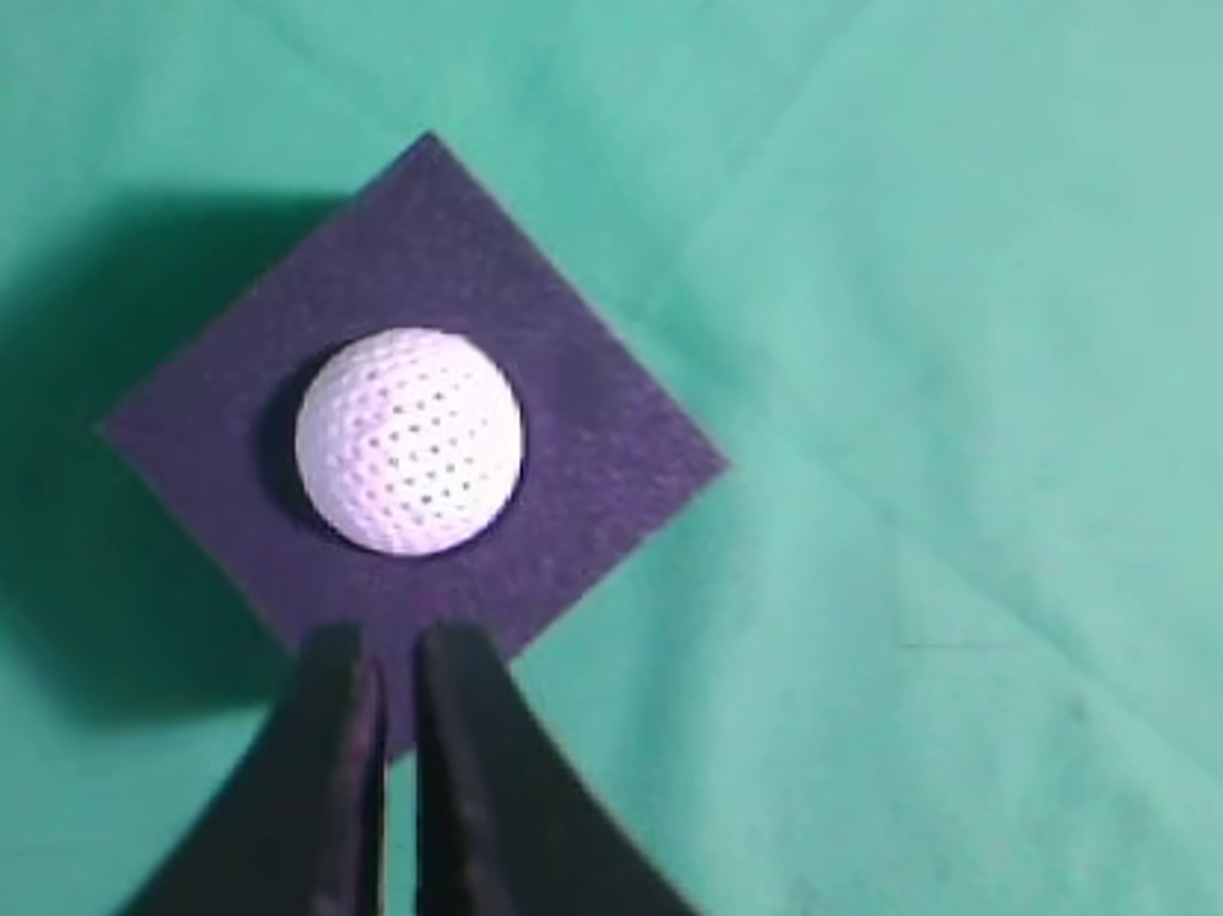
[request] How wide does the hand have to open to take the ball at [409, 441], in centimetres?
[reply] about 4.1 cm
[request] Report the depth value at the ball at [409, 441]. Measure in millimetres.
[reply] about 256 mm
